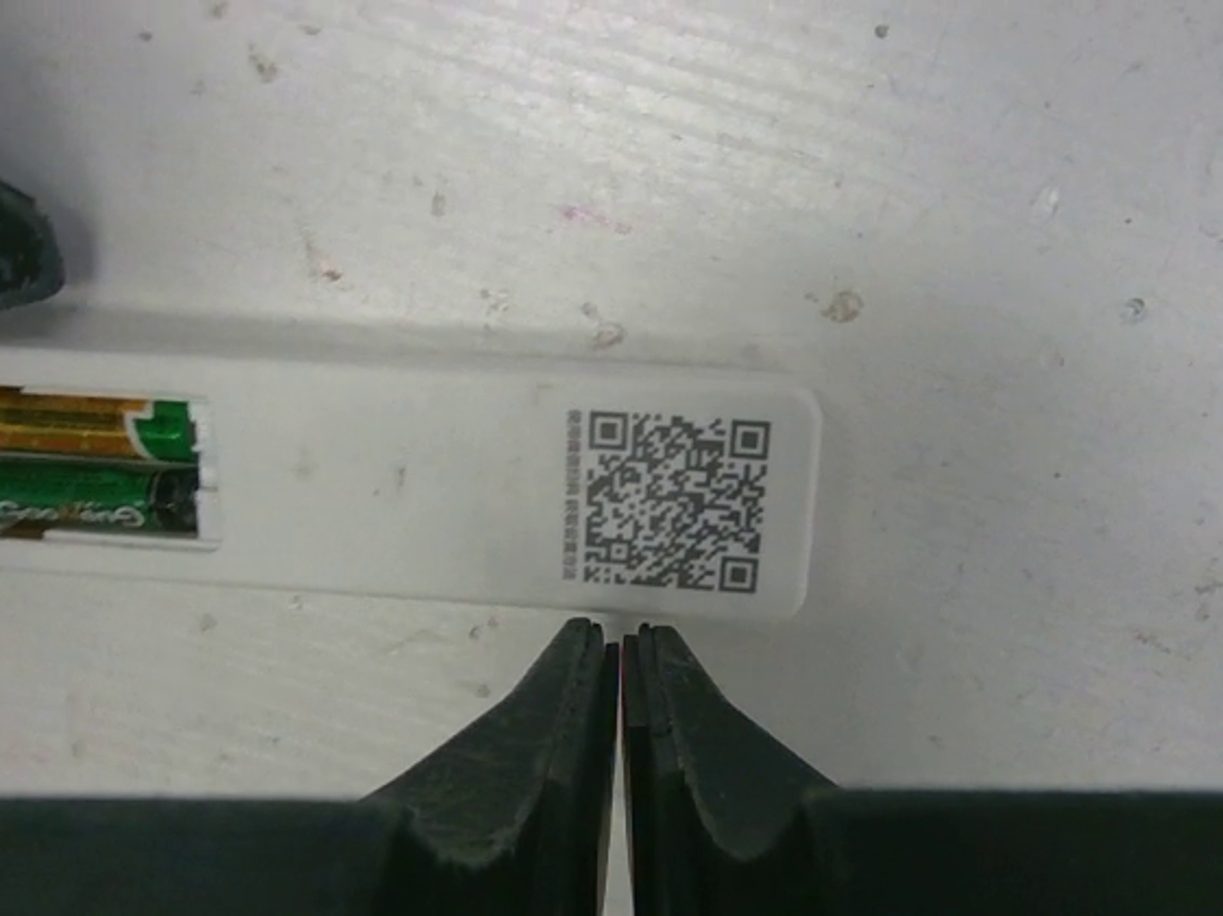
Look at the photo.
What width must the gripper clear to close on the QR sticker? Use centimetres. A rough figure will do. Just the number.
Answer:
3
